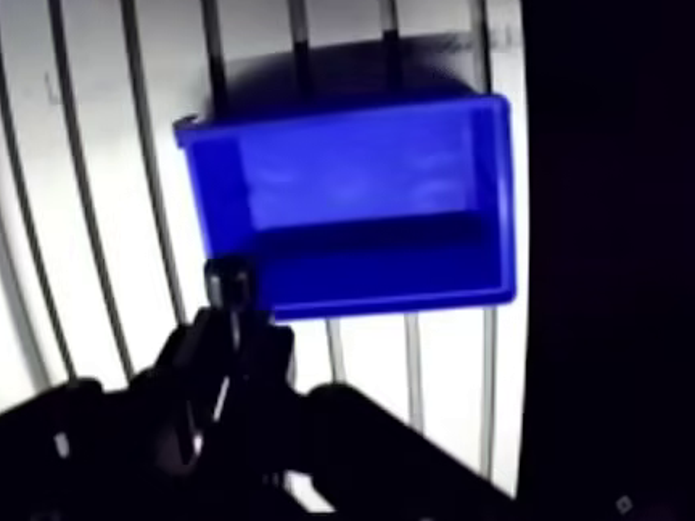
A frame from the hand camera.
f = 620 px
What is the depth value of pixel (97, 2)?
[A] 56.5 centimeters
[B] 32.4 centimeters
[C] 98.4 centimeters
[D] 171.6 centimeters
[B] 32.4 centimeters

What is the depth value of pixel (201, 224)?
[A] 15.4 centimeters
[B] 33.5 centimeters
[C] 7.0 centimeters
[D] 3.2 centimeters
[B] 33.5 centimeters

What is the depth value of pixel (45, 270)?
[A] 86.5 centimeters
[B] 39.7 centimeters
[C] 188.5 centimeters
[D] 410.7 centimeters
[B] 39.7 centimeters

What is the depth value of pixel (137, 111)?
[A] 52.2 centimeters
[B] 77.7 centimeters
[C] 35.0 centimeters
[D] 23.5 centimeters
[C] 35.0 centimeters

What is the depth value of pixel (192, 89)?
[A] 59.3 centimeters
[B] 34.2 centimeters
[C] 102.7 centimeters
[B] 34.2 centimeters

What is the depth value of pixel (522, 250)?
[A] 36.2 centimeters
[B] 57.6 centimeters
[A] 36.2 centimeters

